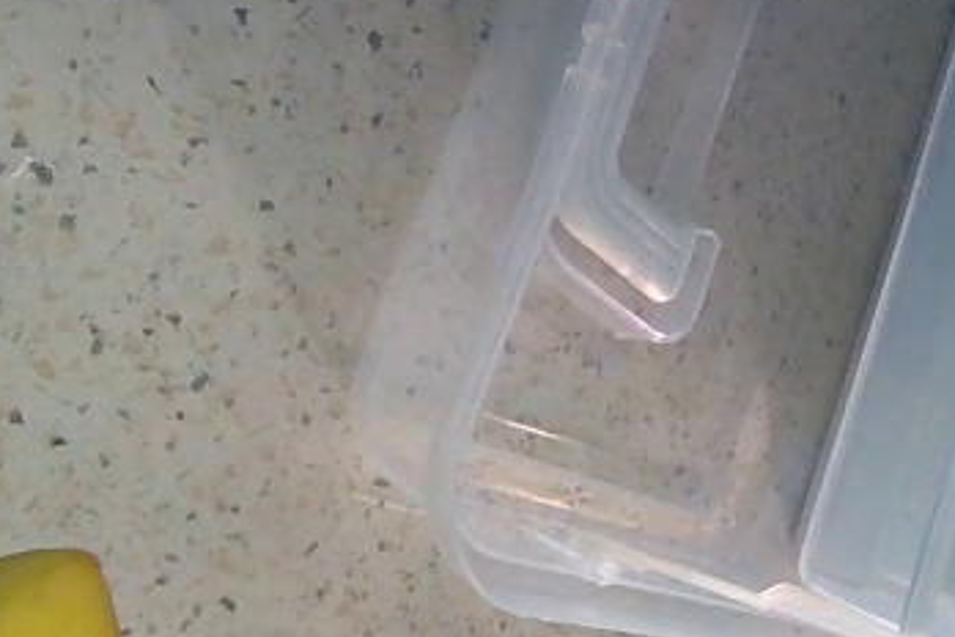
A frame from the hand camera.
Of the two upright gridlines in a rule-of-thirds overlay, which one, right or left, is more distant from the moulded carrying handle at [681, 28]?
left
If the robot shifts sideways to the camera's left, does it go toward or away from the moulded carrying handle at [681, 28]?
away from
